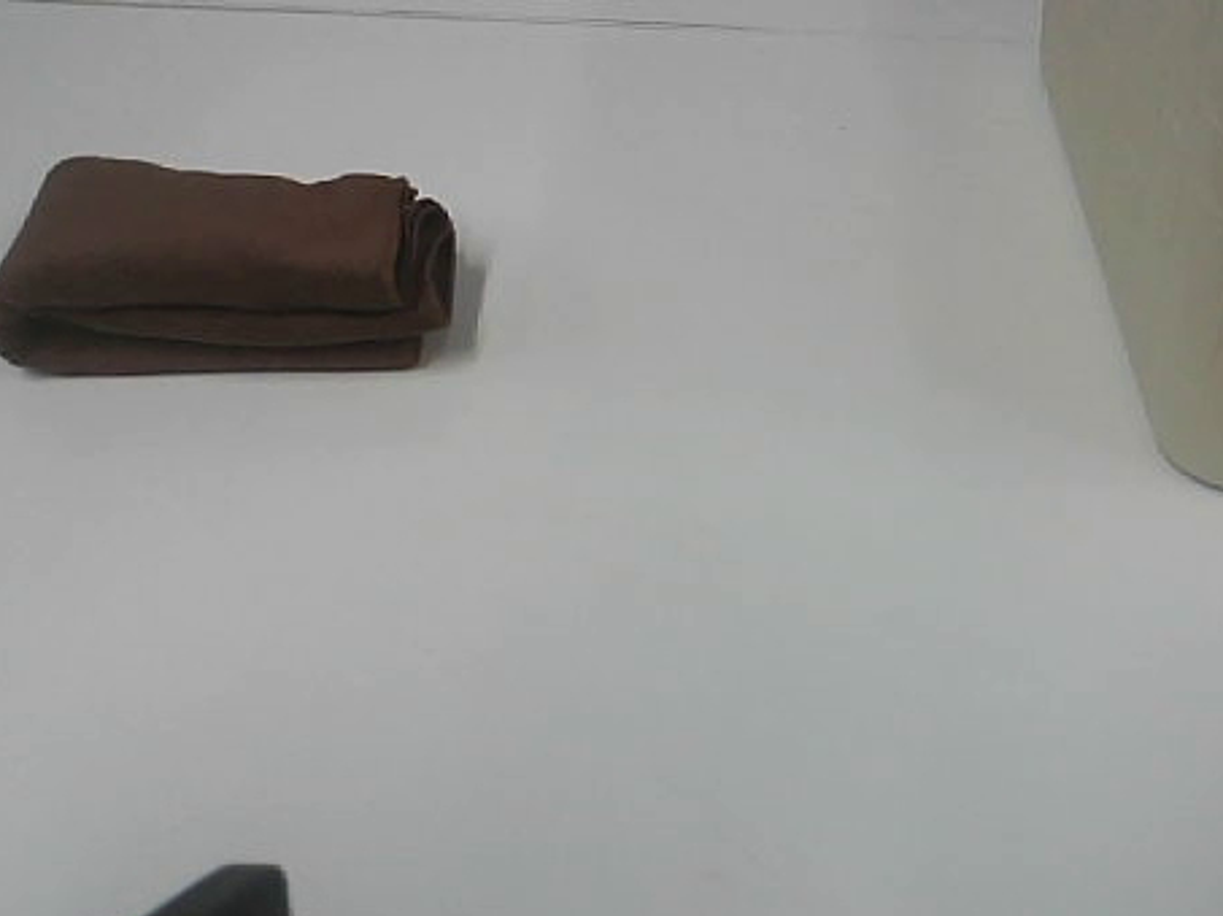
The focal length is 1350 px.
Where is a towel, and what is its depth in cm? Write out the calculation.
Pixel: (144, 268)
Edges: (217, 174), (217, 368)
Span in pixels = 368 - 174 = 194 px
Physical span ~ 7.6 cm
Depth = focal length * physical span / span in pixels = 1350 * 7.6 / 194 = 52.9 cm
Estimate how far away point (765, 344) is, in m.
0.53
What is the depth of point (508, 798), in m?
0.40
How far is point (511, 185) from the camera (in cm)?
59.8
